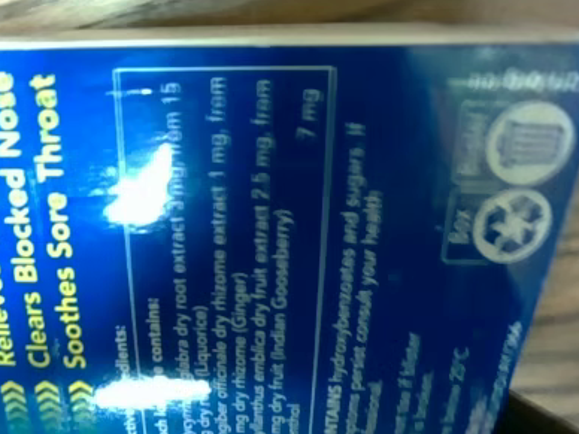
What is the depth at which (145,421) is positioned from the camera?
0.066 m

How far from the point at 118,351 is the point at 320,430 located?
0.030 metres

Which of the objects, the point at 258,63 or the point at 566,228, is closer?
the point at 258,63

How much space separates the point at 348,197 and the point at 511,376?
3.4 cm

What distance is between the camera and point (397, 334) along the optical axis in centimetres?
6.3

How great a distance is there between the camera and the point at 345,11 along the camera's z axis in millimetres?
76

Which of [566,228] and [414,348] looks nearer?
[414,348]

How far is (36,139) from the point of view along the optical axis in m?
0.051

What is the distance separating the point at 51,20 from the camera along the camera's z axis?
0.073 meters

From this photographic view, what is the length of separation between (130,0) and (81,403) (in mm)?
61

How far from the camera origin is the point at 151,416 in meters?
0.065

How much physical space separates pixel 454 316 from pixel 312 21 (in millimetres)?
48

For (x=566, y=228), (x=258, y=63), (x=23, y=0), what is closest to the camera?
(x=258, y=63)

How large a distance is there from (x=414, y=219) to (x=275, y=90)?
2.2cm

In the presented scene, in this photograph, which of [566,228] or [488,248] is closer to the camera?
[488,248]

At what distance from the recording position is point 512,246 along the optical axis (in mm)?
61

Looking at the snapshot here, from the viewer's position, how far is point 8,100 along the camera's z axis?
50mm

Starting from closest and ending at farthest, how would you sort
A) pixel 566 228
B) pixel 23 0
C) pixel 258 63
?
pixel 258 63 < pixel 23 0 < pixel 566 228

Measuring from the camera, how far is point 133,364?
62 mm

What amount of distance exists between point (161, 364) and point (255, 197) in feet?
0.086

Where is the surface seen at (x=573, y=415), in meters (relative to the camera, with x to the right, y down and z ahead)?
(0.059, 0.042, 0.110)

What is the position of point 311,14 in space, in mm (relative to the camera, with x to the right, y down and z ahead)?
(3, -31, 76)

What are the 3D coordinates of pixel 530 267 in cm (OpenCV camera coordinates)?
(2.8, 0.6, 6.2)
